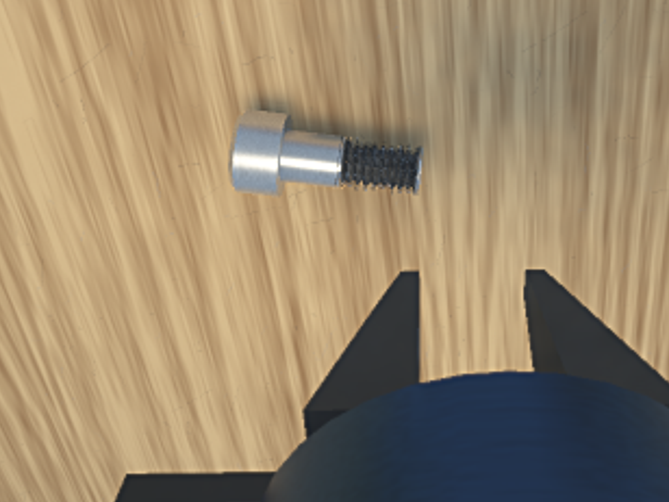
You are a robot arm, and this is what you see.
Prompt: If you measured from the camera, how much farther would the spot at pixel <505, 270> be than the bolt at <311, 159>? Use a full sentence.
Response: Behind the bolt at <311, 159>, at a greater camera distance, sits the spot at pixel <505, 270>, by 4.8 centimetres.

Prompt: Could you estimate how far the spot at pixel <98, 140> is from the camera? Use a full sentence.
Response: The spot at pixel <98, 140> has a depth from the camera of 28.5 centimetres.

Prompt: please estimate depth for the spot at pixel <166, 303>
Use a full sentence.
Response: The camera sees the spot at pixel <166, 303> at a depth of 33.0 centimetres.

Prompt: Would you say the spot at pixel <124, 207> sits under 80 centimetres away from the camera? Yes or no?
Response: Yes.

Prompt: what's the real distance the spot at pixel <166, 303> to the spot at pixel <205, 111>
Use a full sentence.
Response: The direct distance between the spot at pixel <166, 303> and the spot at pixel <205, 111> works out to 9.9 centimetres.

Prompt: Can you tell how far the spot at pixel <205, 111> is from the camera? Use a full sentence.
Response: Along the camera's viewing axis, the spot at pixel <205, 111> is 27.2 centimetres out.

